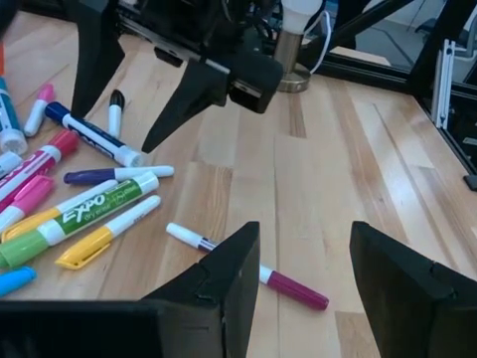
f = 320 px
In this wrist photo, which way must the purple marker located at (93,177) be shifted sideways to sit at the horizontal centre?
[a] right [b] left
=> [a]
Which way along the image's horizontal axis does the light blue marker located at (12,142) need to go to meet the purple marker located at (93,177)? Select left or right.
[a] right [b] left
=> [a]
Moving forward 100 millimeters, would the gripper's fingertips stop short of the light blue marker located at (12,142)?
[a] Yes [b] No
=> [a]
